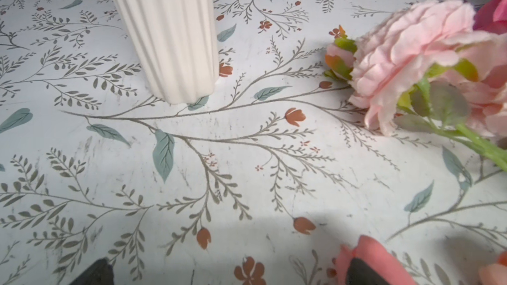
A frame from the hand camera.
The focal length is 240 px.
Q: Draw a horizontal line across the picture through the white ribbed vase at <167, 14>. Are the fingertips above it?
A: No.
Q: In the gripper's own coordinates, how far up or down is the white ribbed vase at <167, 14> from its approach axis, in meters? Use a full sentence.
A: The TCP, moving up or down in the gripper frame to center on the white ribbed vase at <167, 14>, needs to go 0.084 m up.
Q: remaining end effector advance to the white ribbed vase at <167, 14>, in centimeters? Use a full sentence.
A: The remaining forward travel before the fingers are even with the white ribbed vase at <167, 14> is 8.4 cm.
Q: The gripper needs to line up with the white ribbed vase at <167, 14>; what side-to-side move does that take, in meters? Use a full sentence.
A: Laterally, the white ribbed vase at <167, 14> lies away from the gripper tips by 0.033 m left.
